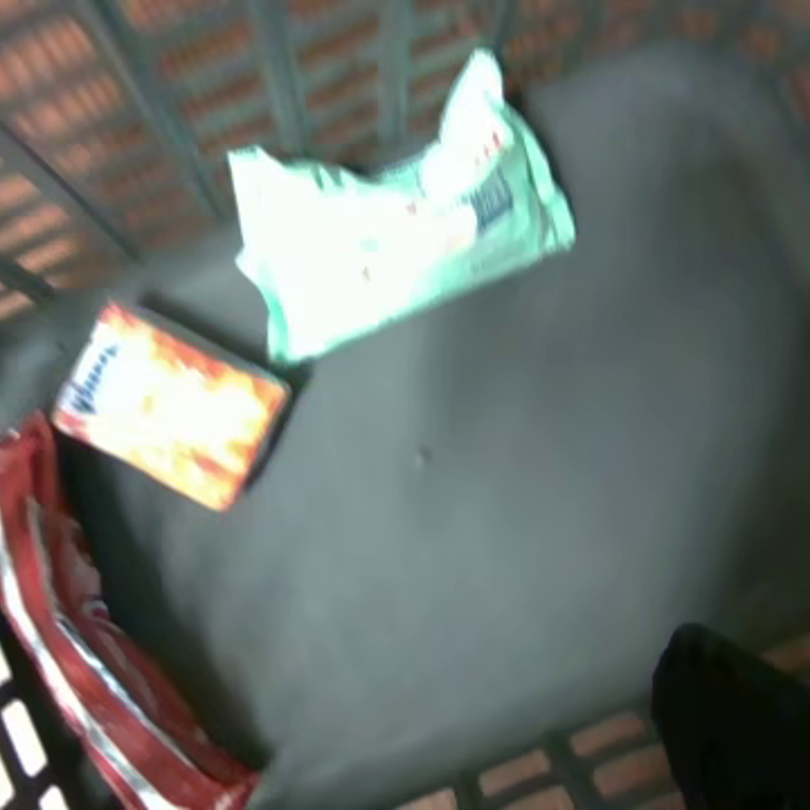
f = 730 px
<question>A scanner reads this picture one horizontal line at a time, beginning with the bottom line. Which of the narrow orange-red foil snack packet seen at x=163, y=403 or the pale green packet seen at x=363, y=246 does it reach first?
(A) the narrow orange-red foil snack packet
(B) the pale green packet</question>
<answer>A</answer>
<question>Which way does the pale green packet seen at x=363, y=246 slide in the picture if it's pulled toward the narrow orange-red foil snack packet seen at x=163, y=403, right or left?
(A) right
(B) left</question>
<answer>B</answer>
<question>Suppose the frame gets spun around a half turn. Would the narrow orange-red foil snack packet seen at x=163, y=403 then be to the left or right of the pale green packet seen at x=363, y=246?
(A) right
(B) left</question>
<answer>A</answer>
